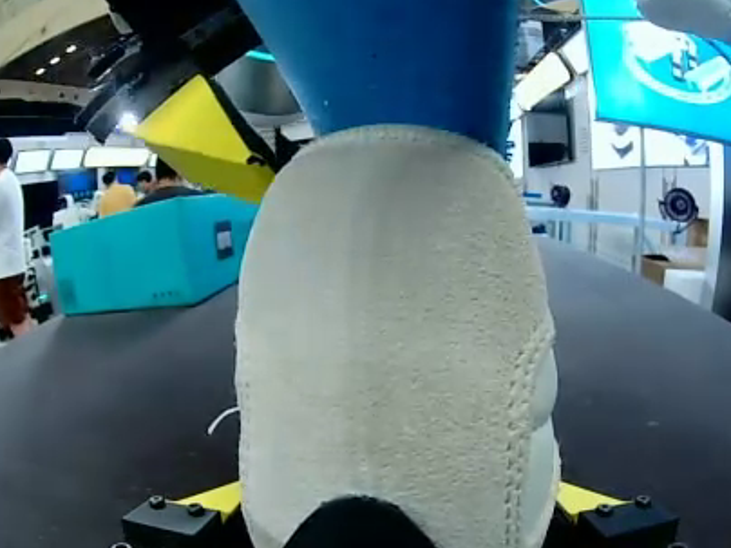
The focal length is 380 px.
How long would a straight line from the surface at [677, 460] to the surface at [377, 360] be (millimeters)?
about 173 mm
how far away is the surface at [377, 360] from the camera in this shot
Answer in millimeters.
about 59 mm
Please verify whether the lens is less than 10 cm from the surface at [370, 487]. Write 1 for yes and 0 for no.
1
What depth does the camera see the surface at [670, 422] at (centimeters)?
about 15.0 cm
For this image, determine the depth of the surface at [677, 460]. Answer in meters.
about 0.120 m
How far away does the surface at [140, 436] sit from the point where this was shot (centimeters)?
about 17.9 cm
